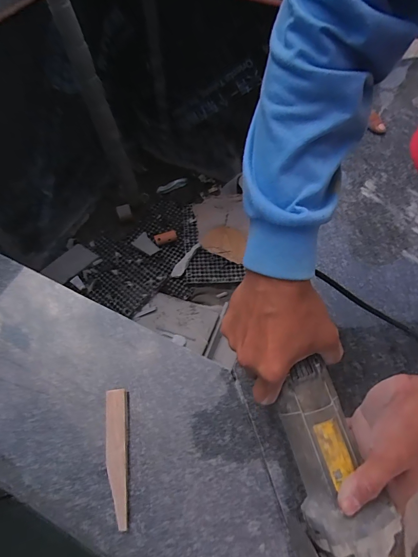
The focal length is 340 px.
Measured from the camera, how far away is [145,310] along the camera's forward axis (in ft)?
5.197

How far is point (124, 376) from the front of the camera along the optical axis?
413 mm

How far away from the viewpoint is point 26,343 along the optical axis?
0.434m

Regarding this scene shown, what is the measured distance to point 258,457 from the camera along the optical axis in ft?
1.212

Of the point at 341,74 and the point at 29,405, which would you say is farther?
the point at 29,405

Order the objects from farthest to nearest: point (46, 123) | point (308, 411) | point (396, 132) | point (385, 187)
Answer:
point (46, 123) → point (396, 132) → point (385, 187) → point (308, 411)

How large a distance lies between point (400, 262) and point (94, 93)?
56.34 inches

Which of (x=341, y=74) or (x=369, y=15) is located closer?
(x=369, y=15)

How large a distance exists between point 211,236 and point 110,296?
59.5 cm

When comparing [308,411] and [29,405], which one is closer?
[308,411]

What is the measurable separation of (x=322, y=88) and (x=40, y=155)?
4.920ft

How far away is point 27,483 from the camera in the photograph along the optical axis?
1.196ft

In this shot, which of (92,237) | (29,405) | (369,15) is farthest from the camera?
(92,237)

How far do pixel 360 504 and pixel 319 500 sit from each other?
0.033 meters

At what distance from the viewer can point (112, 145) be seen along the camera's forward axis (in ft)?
5.621

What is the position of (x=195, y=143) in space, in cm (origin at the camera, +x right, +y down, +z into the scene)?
(-7.1, -73.7, 184.2)

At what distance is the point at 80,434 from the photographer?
38.4 cm

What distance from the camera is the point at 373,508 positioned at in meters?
0.275

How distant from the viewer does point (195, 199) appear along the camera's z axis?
6.556 ft

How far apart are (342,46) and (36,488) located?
48.8 cm

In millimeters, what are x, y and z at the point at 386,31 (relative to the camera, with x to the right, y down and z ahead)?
(113, -157, 214)

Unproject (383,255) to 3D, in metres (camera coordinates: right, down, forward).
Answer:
(0.250, -0.033, 0.480)

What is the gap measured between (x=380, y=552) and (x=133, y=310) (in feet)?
4.626
